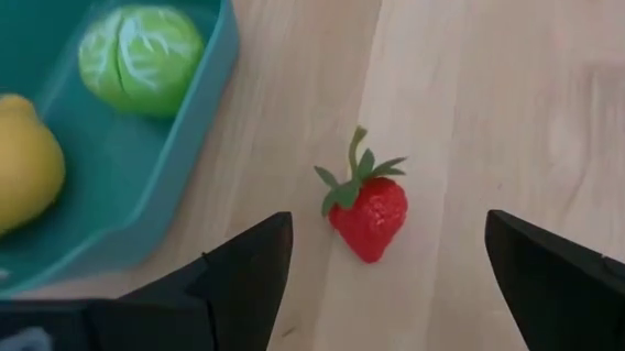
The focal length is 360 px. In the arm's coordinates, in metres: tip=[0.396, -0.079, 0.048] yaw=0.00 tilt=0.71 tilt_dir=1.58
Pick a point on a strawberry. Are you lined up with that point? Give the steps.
Strawberry: pixel (365, 203)
Where the gripper would land if lowered vertically: (381, 238)
Error right in the picture ≈ -0.006 m
Error up in the picture ≈ 0.013 m
Picture right, in the arm's axes = (cos(yaw), sin(yaw)) = (cos(0.00), sin(0.00)) = (1.000, 0.000)
Picture up, in the arm's axes = (-sin(yaw), cos(yaw)) = (0.000, 1.000)
Move = error right · picture right + error up · picture up = -0.006 · (1.000, 0.000) + 0.013 · (0.000, 1.000) = (-0.006, 0.013) m
Goal = tip + move = (0.396, -0.079) + (-0.006, 0.013) = (0.390, -0.066) m
Distance to move = √((-0.006)² + 0.013²) = 0.014 m
Lined up (within 0.02 m)? 0.014 < 0.02, so yes
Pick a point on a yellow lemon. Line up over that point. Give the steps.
Yellow lemon: pixel (33, 167)
Where the gripper would land if lowered vertically: (381, 238)
Error right in the picture ≈ -0.137 m
Error up in the picture ≈ 0.026 m
Picture right, in the arm's axes = (cos(yaw), sin(yaw)) = (cos(0.00), sin(0.00)) = (1.000, 0.000)
Picture up, in the arm's axes = (-sin(yaw), cos(yaw)) = (0.000, 1.000)
Move = error right · picture right + error up · picture up = -0.137 · (1.000, 0.000) + 0.026 · (0.000, 1.000) = (-0.137, 0.026) m
Goal = tip + move = (0.396, -0.079) + (-0.137, 0.026) = (0.259, -0.053) m
Distance to move = √((-0.137)² + 0.026²) = 0.139 m
Lined up already (within 0.02 m)? 0.139 ≥ 0.02, so no
